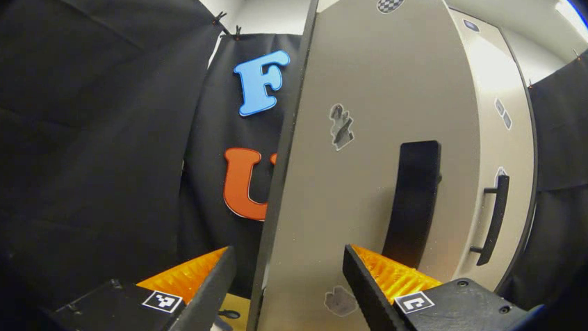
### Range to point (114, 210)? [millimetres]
576 mm

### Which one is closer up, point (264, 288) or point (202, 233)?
point (264, 288)

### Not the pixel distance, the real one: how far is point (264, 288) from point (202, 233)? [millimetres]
673 mm

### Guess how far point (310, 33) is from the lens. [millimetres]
364 mm

